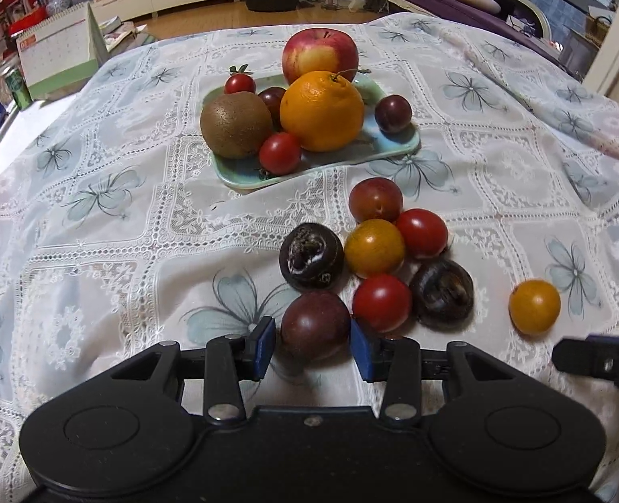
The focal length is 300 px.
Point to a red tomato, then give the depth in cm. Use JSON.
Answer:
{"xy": [382, 301], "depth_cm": 15.7}

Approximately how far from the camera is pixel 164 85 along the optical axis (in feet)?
1.04

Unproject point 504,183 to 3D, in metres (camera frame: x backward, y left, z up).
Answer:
(-0.235, -0.184, 0.065)

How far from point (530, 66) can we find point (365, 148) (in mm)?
514

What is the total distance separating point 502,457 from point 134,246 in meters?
0.22

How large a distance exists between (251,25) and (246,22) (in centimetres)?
9.2

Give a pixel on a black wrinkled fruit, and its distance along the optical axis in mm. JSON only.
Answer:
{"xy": [311, 256], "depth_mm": 178}

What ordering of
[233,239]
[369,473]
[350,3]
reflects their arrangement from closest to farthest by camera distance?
[369,473]
[233,239]
[350,3]

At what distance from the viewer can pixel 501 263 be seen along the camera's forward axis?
0.19 meters

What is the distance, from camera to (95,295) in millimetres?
159

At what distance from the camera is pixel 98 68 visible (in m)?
0.49

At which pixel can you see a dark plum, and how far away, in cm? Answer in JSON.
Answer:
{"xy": [315, 325], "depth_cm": 15.1}

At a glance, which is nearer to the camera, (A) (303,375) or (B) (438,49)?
(A) (303,375)

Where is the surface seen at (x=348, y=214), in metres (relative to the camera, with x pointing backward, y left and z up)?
(-0.216, -0.028, 0.027)

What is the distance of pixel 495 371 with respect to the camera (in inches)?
2.82

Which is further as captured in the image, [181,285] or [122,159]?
[122,159]

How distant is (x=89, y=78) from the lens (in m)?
0.50

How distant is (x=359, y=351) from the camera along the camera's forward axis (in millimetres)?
115

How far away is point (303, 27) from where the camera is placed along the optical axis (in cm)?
44.0

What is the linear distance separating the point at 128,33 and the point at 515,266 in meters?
1.10
